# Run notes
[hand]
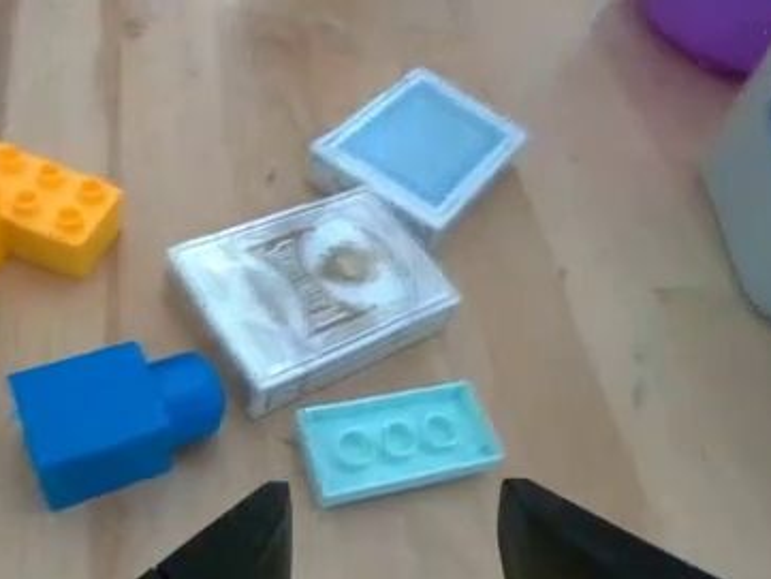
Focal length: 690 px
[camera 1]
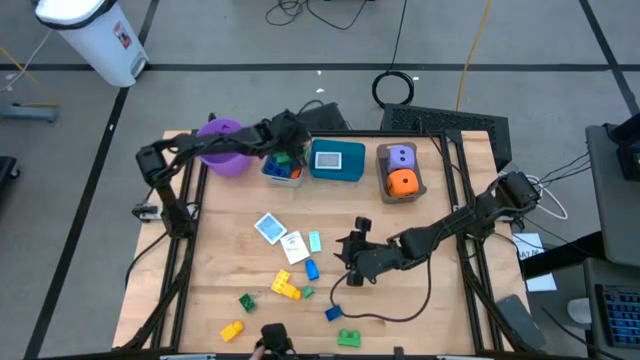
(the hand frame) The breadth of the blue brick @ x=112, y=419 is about 1.6 inches.
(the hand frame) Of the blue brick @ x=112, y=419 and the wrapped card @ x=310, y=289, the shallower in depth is the blue brick.
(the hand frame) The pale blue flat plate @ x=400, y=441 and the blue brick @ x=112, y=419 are 3.7 inches apart.
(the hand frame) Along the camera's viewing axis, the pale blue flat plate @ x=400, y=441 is 9.2 inches out.
